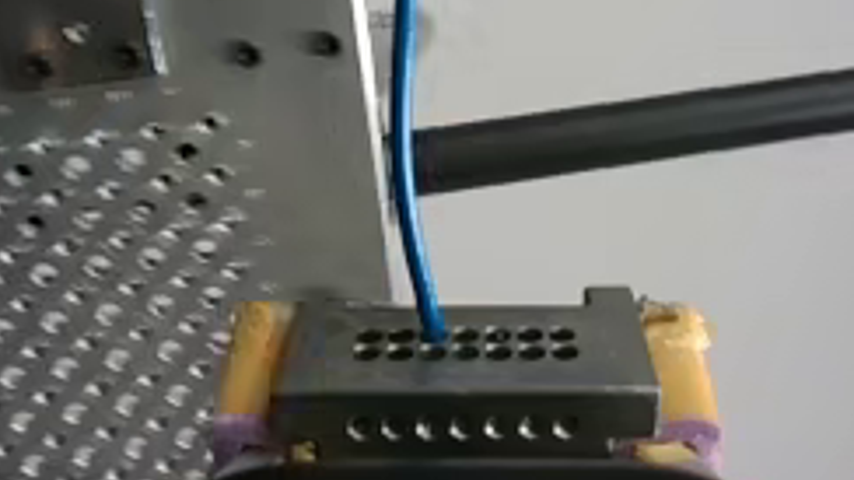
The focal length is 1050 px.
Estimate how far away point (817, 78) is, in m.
0.476
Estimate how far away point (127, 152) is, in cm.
39.1
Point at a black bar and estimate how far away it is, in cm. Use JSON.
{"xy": [547, 145], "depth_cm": 45.3}
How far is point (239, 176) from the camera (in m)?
0.401
